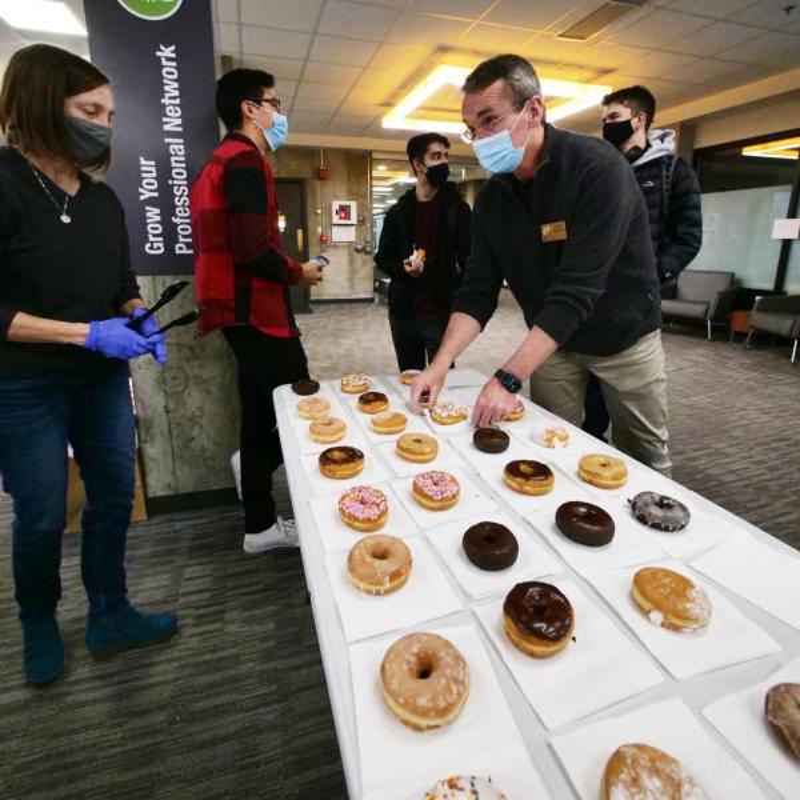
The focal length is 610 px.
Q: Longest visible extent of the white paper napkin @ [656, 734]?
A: 17.4cm
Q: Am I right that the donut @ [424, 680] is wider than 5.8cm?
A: Yes
